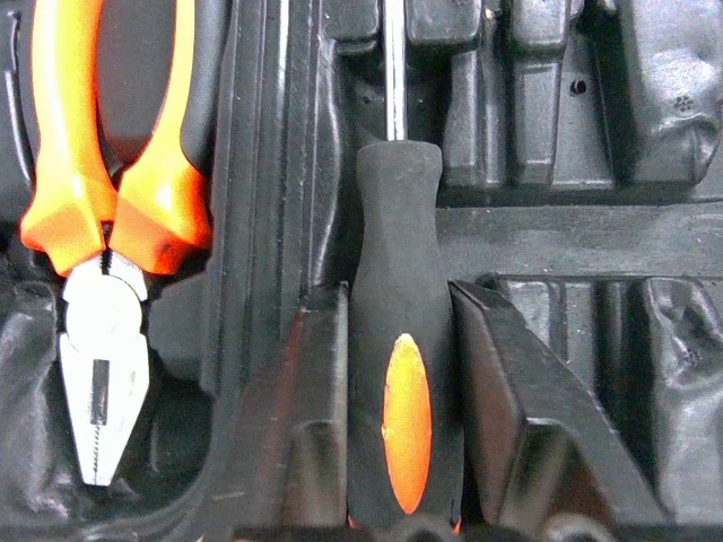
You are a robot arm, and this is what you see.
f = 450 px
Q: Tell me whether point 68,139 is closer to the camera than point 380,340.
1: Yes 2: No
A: 2
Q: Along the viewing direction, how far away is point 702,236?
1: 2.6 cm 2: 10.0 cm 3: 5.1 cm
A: 2
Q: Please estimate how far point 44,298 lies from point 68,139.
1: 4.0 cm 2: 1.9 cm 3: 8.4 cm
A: 1
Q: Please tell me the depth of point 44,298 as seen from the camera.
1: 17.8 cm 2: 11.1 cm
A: 2
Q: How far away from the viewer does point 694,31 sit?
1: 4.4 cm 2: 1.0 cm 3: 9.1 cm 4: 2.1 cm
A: 3
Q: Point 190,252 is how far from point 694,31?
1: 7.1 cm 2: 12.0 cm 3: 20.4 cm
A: 2
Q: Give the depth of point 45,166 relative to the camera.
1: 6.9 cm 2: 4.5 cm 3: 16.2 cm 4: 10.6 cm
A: 4
